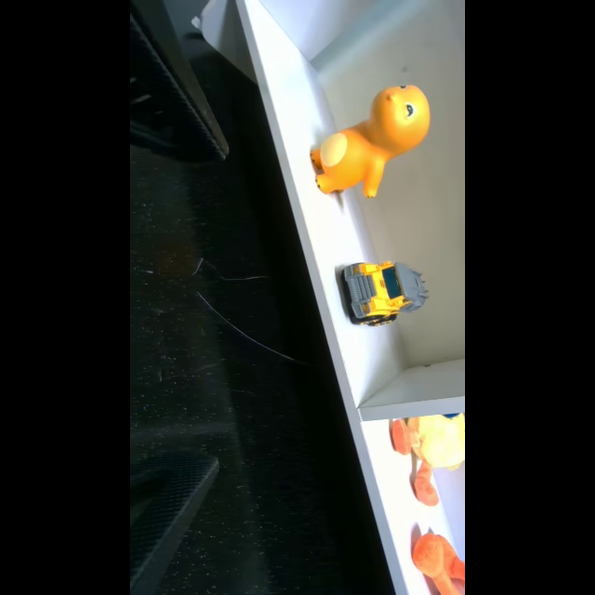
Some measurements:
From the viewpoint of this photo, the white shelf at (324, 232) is 13.4 inches away.
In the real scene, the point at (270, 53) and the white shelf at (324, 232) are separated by 9.8 inches, point to point.
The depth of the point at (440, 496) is 15.0 inches.
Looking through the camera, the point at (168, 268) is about 10.5 inches away.
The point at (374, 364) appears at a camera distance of 13.3 inches.
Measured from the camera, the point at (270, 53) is 15.0 inches away.
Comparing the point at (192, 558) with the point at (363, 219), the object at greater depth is the point at (363, 219).
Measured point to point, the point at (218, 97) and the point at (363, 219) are 10.7 inches apart.
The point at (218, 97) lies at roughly 16.4 inches from the camera.
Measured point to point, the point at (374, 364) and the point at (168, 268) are 9.3 inches apart.
